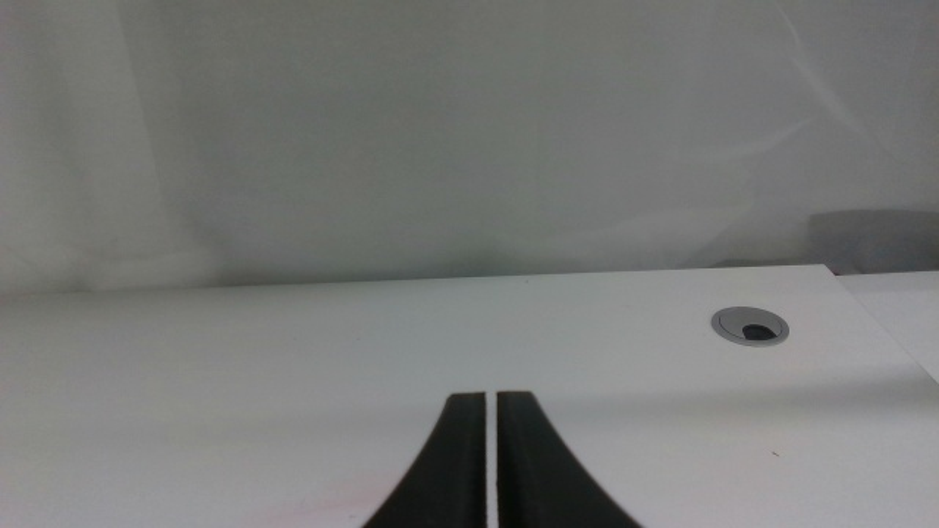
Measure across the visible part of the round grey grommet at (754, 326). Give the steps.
Actual size: about 5.6 cm
Edge pixels: (712, 326), (787, 326)
Apparent size = 787 - 712 = 75 px
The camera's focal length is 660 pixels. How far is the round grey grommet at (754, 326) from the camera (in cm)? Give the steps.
Distance = focal length * actual size / apparent size = 660 * 5.6 / 75 = 49.3 cm
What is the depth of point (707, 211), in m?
0.609
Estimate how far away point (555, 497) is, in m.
0.081
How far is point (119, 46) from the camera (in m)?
0.520
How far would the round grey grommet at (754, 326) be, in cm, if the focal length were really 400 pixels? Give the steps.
Distance = focal length * actual size / apparent size = 400 * 5.6 / 75 = 29.9 cm
